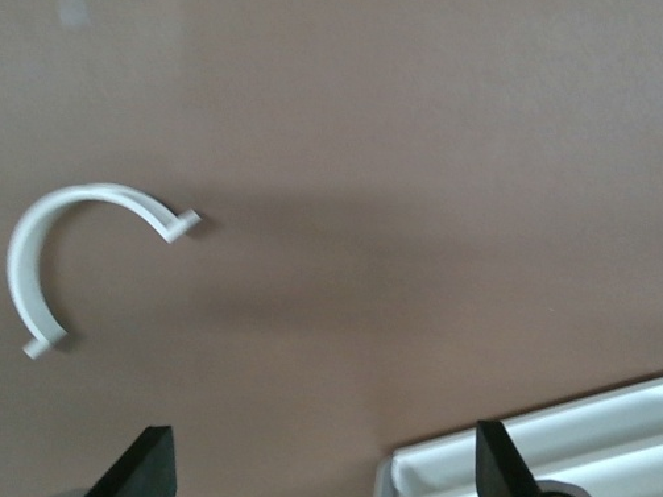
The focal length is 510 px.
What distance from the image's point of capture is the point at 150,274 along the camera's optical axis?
0.451 meters

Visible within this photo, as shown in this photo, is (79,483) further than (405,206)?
Yes

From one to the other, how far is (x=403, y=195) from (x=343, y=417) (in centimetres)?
20.3

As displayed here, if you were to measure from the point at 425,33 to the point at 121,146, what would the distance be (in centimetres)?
26.1

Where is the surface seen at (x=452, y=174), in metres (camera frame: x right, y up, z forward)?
(0.096, 0.058, 0.396)

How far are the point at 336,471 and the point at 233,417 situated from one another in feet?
0.345

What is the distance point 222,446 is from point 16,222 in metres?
0.270

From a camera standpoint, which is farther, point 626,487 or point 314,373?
point 314,373

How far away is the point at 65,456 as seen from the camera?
50.3 cm

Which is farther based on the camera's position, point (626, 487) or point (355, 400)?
point (355, 400)

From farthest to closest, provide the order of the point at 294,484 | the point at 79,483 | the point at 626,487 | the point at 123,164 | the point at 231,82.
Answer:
1. the point at 79,483
2. the point at 294,484
3. the point at 123,164
4. the point at 231,82
5. the point at 626,487

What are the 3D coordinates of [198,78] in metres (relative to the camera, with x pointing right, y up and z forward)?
(-0.105, 0.135, 0.409)

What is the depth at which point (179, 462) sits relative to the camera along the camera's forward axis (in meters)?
0.487

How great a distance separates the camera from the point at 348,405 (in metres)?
0.450

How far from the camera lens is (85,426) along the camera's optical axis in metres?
0.493

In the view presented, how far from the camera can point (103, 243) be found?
0.451 meters

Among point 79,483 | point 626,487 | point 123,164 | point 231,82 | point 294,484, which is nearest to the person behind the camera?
point 626,487

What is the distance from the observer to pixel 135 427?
0.486 meters

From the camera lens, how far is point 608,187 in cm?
38.1

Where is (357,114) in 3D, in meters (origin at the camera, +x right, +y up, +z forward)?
(0.021, 0.105, 0.397)

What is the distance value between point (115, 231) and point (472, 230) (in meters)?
0.301

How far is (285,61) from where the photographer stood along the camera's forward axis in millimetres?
396

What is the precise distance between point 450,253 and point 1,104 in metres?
0.392
